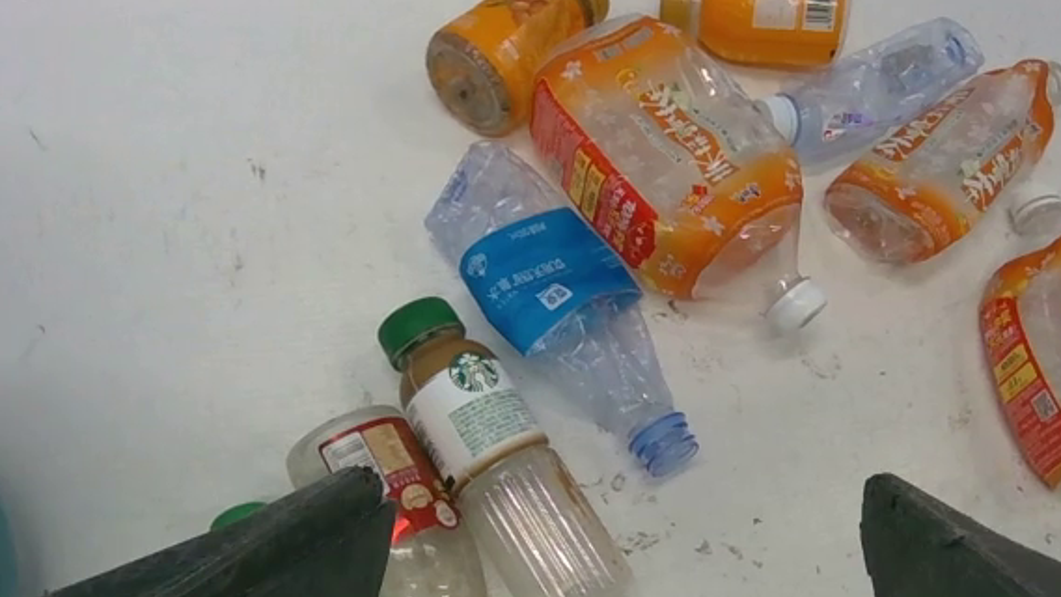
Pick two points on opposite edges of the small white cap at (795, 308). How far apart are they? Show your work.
True size ≈ 3.2 cm
Opposite edges: (774, 330), (817, 287)
Apparent size = √((817 − 774)² + (330 − 287)²) = 61 px
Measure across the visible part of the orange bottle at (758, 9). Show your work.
True size ≈ 11.4 cm
Opposite edges: (660, 3), (844, 15)
Apparent size = √((844 − 660)² + (15 − 3)²) = 184 px
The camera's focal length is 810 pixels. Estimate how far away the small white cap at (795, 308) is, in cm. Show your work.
Distance = focal length × true size ÷ apparent size = 810 × 3.2 ÷ 61 = 42.5 cm
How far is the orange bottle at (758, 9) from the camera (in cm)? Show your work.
Distance = focal length × true size ÷ apparent size = 810 × 11.4 ÷ 184 = 50.2 cm
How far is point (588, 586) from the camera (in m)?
0.358
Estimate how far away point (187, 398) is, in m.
0.400
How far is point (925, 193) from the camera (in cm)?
46.8
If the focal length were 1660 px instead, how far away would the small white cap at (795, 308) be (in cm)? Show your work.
Distance = focal length × true size ÷ apparent size = 1660 × 3.2 ÷ 61 = 87.1 cm
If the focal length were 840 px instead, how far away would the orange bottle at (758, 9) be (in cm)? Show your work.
Distance = focal length × true size ÷ apparent size = 840 × 11.4 ÷ 184 = 52.0 cm
